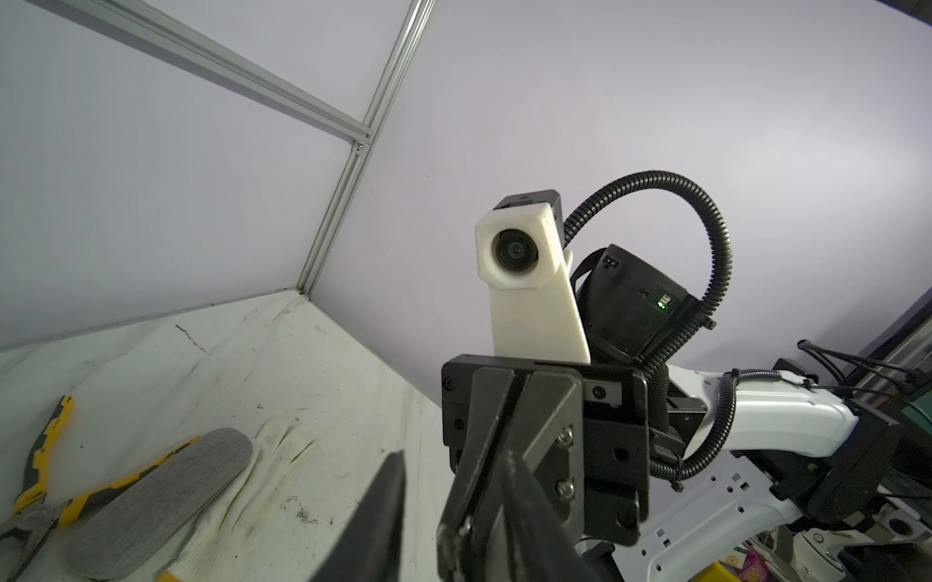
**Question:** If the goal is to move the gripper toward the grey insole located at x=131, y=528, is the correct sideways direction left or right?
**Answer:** left

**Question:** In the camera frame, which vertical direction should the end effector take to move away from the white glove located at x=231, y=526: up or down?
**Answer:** up

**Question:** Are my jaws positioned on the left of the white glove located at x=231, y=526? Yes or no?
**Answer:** no

